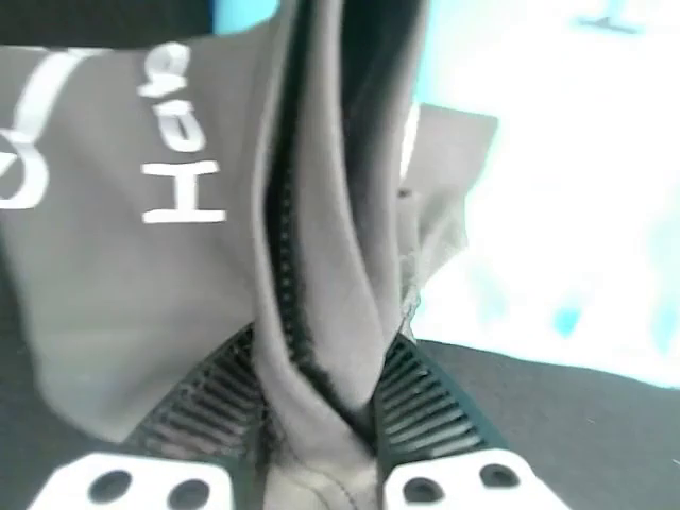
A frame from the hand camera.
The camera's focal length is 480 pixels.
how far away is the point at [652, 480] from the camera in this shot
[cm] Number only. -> 21.4
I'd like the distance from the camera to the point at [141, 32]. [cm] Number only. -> 15.1
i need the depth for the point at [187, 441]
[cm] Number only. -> 7.9
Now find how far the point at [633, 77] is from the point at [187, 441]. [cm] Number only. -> 16.3
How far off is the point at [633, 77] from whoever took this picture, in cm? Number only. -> 15.2
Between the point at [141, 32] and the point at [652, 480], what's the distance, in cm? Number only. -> 27.2
